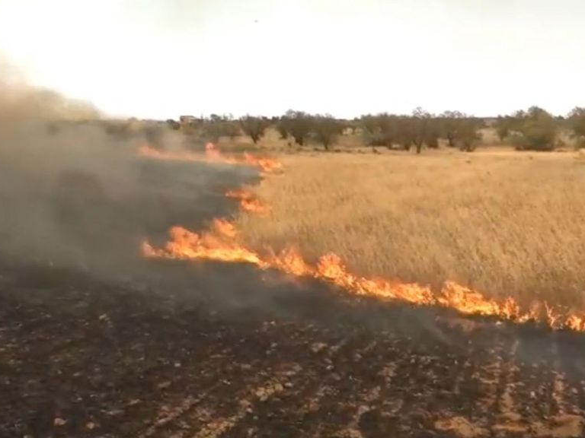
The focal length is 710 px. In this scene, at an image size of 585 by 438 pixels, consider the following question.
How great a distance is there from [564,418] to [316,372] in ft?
14.7

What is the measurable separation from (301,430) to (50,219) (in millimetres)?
16392

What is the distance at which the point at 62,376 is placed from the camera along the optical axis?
37.8 ft

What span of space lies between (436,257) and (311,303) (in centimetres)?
700

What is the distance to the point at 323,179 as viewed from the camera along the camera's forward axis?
133 feet

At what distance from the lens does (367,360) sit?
1420 cm

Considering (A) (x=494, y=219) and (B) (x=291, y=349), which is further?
(A) (x=494, y=219)

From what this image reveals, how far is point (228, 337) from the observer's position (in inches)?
578

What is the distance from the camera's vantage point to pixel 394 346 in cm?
1534

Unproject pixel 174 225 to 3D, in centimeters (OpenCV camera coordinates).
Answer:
(-440, 24, 2667)

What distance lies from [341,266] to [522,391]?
33.0 feet

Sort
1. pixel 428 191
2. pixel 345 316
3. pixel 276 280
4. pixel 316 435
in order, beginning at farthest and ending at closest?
pixel 428 191 > pixel 276 280 > pixel 345 316 > pixel 316 435

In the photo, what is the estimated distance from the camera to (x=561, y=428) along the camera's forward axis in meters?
11.8

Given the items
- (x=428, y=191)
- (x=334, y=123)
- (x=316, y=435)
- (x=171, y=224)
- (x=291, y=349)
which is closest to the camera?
(x=316, y=435)

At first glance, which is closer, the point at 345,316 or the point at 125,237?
the point at 345,316

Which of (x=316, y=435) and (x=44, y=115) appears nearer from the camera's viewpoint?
(x=316, y=435)

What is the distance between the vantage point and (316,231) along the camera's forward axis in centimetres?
2649

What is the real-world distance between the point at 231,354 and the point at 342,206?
18.3 metres

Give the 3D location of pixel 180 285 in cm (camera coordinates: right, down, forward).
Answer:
(-290, 173, 1864)

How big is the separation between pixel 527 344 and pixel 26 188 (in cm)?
1972

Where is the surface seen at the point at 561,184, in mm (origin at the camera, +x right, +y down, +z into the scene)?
(15674, -2025, 40653)

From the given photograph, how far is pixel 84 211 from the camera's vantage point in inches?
1059

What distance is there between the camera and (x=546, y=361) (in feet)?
50.2
